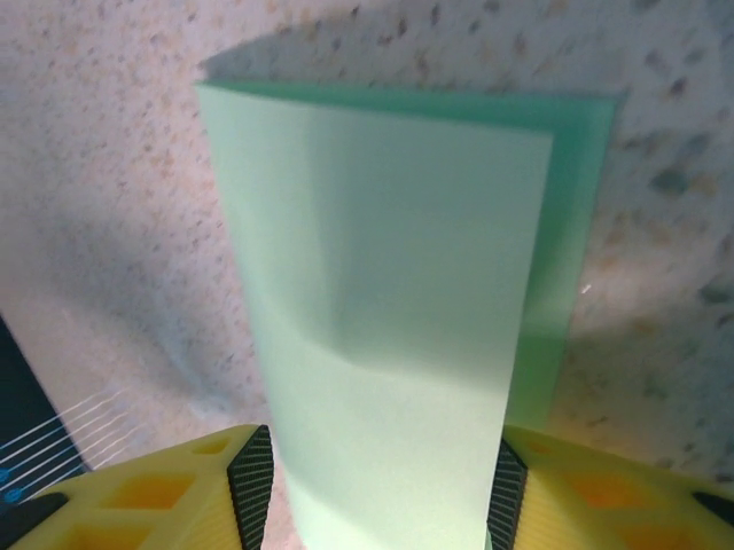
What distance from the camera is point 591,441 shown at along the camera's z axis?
8.6 centimetres

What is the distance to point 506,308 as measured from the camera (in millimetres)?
84

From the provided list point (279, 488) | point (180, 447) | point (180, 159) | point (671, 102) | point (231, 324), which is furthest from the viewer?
point (279, 488)

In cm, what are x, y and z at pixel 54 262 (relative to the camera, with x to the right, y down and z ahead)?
(-20.5, -1.1, 28.9)

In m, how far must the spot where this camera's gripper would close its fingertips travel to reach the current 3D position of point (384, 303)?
0.031

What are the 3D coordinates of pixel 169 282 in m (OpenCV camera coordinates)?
(-0.082, 0.001, 0.183)

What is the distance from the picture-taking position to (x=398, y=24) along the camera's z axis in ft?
0.248

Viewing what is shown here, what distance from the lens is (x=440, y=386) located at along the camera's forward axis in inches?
4.12

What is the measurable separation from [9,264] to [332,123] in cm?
43.1

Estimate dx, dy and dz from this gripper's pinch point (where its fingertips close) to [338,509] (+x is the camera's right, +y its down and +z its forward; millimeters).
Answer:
(-13, 53, 77)

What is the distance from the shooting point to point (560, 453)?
75 mm

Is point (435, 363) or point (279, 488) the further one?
point (279, 488)

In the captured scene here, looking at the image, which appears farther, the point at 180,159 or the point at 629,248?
the point at 180,159

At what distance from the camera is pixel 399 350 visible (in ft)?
0.355

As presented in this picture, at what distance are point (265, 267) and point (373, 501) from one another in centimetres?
8.6

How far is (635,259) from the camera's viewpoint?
0.067 metres

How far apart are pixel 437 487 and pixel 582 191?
0.091 metres

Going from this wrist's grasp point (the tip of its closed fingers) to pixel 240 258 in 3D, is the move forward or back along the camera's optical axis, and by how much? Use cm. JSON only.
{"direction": "forward", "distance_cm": 4.5}

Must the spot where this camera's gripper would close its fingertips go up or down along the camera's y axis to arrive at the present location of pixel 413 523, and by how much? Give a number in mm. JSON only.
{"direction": "down", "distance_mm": 42}

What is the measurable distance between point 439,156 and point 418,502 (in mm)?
104

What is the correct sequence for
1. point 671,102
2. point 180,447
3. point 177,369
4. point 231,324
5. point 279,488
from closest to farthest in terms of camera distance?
point 671,102
point 180,447
point 231,324
point 279,488
point 177,369

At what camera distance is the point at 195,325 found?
18.4 centimetres

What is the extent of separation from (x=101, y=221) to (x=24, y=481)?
0.669 m

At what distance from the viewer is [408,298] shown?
0.099 m

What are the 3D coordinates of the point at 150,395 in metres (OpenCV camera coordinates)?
(-0.134, 0.071, 0.274)

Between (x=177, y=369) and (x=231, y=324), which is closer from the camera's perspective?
(x=231, y=324)
